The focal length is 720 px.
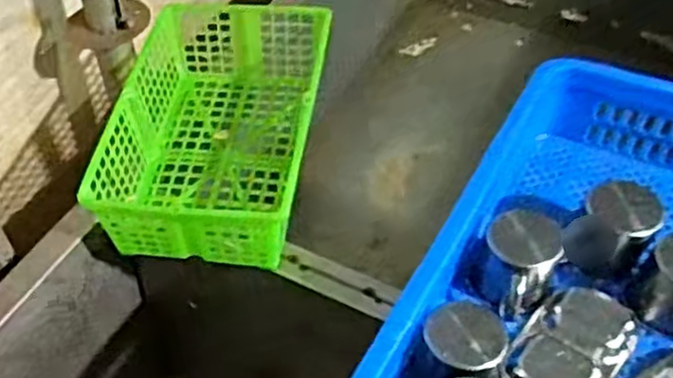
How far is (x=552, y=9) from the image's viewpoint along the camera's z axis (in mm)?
1675

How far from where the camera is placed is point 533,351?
67.5 cm

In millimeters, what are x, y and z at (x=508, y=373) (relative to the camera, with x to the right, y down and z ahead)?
(144, 163, 660)

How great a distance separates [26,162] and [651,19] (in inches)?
44.91

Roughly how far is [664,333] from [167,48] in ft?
2.016

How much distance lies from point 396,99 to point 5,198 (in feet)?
2.619

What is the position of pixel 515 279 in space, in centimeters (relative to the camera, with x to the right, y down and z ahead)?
(15.2, 8.4, 68.5)

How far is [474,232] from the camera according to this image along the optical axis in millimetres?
740

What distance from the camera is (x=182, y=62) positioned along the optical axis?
0.924 meters

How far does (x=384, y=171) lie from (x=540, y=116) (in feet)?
1.639

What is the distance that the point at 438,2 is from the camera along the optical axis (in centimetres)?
152.7

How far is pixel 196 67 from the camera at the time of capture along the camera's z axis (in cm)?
94.1

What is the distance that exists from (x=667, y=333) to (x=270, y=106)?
0.488 metres

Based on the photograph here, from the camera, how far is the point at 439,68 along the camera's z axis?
1454 mm

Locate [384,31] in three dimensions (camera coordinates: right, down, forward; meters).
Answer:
(0.075, -0.289, 1.427)

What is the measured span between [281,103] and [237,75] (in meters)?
0.076

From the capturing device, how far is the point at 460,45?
1.444m

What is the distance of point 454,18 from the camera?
1442 mm
